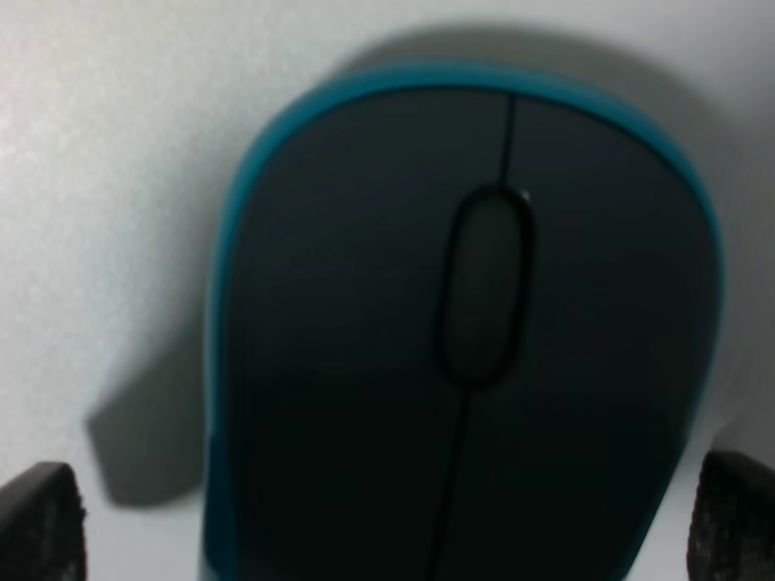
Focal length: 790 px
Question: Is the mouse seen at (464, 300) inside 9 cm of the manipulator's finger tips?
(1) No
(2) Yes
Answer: 2

